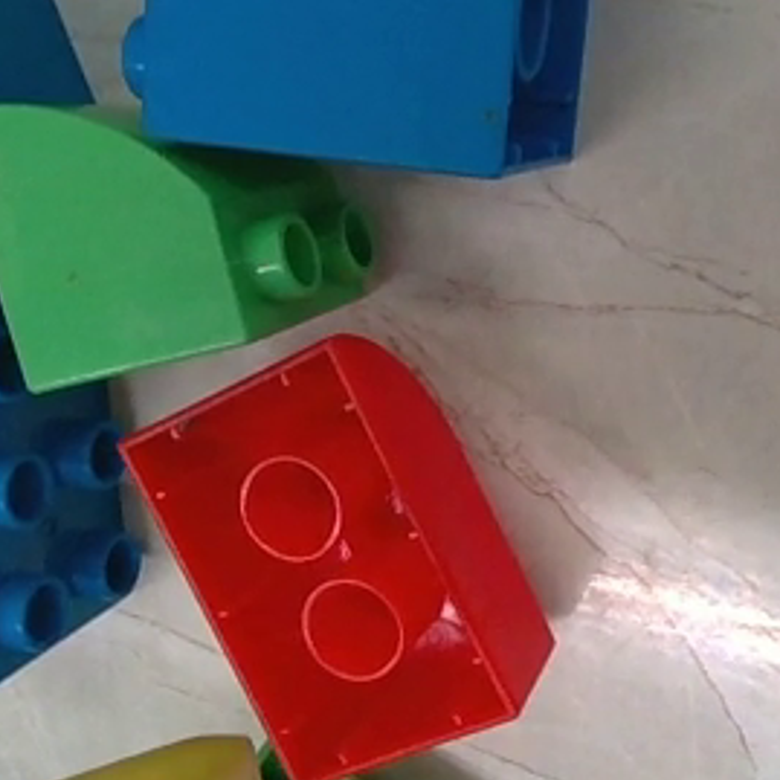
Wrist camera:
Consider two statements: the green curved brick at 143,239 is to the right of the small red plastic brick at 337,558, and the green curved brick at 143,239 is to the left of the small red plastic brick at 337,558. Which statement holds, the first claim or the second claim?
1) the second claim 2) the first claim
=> 1
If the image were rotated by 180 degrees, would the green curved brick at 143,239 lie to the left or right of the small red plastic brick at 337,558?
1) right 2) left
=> 1
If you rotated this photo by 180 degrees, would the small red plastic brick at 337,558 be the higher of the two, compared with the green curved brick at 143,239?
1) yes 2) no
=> 1
